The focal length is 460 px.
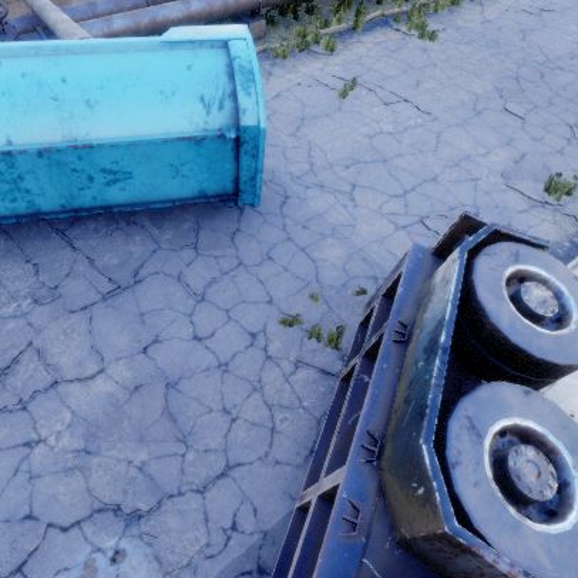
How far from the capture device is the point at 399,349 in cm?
420

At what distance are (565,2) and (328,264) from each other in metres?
15.6

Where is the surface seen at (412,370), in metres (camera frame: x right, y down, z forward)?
(1.01, 0.67, 3.82)

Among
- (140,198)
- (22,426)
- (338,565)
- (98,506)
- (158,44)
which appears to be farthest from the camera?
(140,198)

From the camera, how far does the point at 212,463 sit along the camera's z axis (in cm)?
558

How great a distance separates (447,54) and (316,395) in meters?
11.1

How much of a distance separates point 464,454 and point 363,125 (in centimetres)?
867

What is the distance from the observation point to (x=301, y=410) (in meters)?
6.13

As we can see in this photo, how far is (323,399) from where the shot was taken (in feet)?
20.5

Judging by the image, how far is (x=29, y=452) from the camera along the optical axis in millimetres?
5488

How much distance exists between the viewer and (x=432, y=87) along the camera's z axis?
11593 mm

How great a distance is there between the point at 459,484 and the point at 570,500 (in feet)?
2.81

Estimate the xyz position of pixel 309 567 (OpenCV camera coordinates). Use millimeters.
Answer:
(156, 2179, 3664)

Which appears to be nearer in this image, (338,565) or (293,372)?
(338,565)

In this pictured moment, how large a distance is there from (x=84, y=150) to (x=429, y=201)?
621cm

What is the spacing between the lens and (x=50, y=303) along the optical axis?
675cm

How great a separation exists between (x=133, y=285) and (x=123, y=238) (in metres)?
1.05

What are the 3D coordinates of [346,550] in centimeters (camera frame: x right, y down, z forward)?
(39, 179, 321)

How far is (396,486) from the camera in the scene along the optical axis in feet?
10.9

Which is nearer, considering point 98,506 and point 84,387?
point 98,506

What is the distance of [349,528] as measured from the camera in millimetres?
3286

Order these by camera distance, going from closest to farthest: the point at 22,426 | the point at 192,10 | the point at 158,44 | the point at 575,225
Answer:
the point at 22,426, the point at 158,44, the point at 575,225, the point at 192,10

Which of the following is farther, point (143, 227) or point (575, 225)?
point (575, 225)
